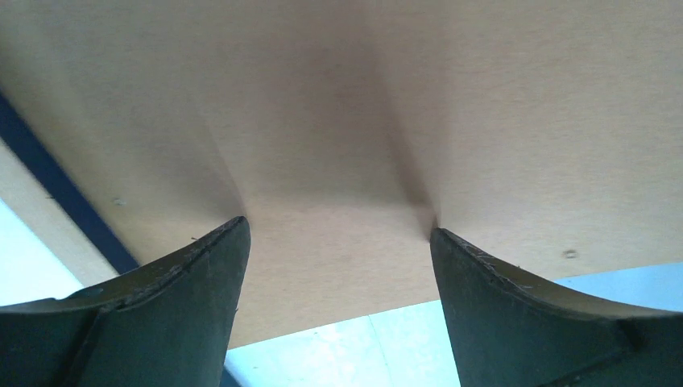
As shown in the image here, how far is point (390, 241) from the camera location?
0.16 metres

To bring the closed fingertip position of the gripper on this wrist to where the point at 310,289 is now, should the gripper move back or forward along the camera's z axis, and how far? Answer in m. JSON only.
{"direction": "forward", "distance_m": 0.028}

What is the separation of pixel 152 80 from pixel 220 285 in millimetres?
76

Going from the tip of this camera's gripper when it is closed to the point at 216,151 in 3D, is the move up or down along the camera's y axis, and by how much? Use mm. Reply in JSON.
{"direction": "up", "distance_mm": 35}

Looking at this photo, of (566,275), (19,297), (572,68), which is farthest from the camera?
(566,275)

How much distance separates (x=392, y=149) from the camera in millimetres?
139

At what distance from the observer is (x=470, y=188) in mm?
149

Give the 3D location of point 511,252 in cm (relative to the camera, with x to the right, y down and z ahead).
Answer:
(8.3, 2.8, 16.9)

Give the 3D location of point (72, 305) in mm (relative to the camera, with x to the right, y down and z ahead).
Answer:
(-51, 21, 64)

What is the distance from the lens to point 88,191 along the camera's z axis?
13.9cm

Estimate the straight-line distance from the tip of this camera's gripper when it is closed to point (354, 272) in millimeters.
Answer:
32

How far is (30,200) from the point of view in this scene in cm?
13.7

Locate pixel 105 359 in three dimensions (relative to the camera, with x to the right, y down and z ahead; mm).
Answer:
(-44, 30, 63)

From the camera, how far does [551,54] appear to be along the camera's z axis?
0.400 feet

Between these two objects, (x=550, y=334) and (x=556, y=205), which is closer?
(x=550, y=334)

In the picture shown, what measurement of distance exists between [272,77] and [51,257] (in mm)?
126

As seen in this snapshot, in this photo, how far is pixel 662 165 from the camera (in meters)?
0.15

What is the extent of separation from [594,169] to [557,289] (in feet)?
0.31

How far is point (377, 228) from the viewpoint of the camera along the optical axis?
0.16m

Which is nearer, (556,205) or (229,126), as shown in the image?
(229,126)

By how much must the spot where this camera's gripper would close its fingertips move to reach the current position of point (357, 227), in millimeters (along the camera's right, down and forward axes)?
(8, -3, 9)

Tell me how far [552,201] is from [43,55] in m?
0.20

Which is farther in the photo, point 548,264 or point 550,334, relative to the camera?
point 548,264

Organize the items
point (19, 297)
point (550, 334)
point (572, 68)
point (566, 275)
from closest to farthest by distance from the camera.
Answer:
point (550, 334) → point (572, 68) → point (19, 297) → point (566, 275)

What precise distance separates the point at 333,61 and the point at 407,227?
0.262ft

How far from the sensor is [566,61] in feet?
0.41
